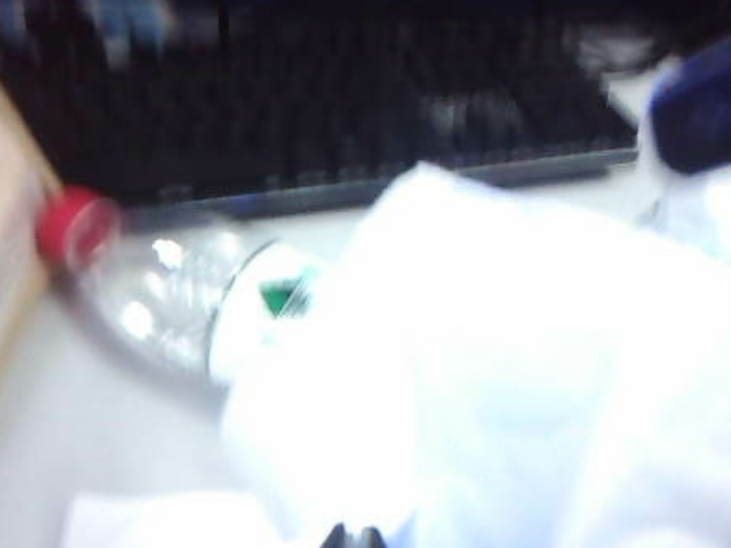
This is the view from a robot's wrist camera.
Input: Ranking the surface at (704, 66) and the surface at (103, 131) by distance from the camera, which comes out farther?
Output: the surface at (103, 131)
Input: whether the surface at (435, 143) is farther from the viewer than the surface at (66, 149)
(yes/no)
Output: yes
Input: How far does the surface at (509, 49) lie from the point of view of this shot (cm)? Roughly is fine. Say it as you would aloud.
Output: fifty-two centimetres
Input: Where along the depth axis is the surface at (618, 516), counting from the camera (cm)? Roughly is fine. Say it as you would aloud.
Output: ten centimetres
Input: Depth of the surface at (332, 82) from the viewer (cm)? Roughly is fine. Say it as you would aloud.
Output: forty-five centimetres
Input: how far between the surface at (103, 131) and the surface at (618, 516)
Give it in cm. Roughly is fine. Say it as you would aloud.
Output: thirty-six centimetres
Input: How long would a straight line from the surface at (332, 82) to the surface at (704, 66) be (cm)? Roughly is fine. Say it as you would aloud.
Output: thirty-three centimetres
